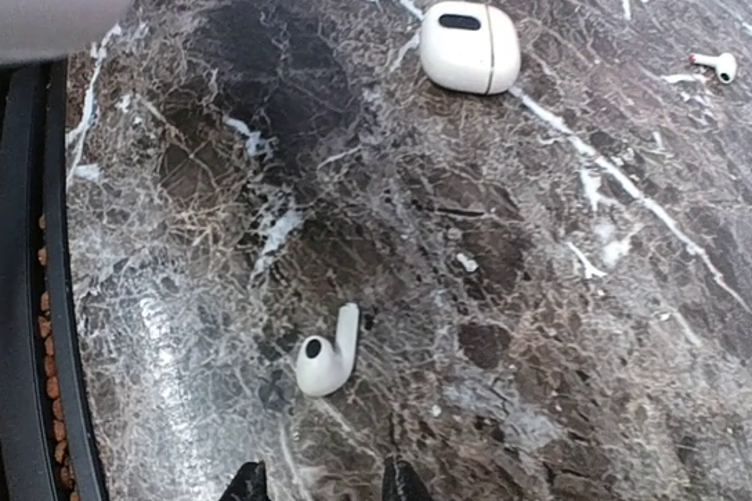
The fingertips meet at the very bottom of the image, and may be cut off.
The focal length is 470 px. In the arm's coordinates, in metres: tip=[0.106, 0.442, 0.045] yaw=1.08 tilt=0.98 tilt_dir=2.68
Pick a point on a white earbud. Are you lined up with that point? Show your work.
White earbud: pixel (325, 368)
Where the gripper would land, going straight down: (329, 485)
Offset right in the image ≈ 0.000 m
Offset up in the image ≈ 0.033 m
Image right, in the arm's axes = (cos(yaw), sin(yaw)) = (cos(1.08), sin(1.08)) = (0.471, 0.882)
Image up, in the arm's axes = (-sin(yaw), cos(yaw)) = (-0.882, 0.471)
Move = offset right · image right + offset up · image up = 0.000 · (0.471, 0.882) + 0.033 · (-0.882, 0.471) = (-0.029, 0.016) m
New position = tip + move = (0.106, 0.442) + (-0.029, 0.016) = (0.077, 0.458) m
Distance to move = √((-0.029)² + 0.016²) = 0.033 m
Lined up (within 0.02 m)? 0.033 ≥ 0.02, so no
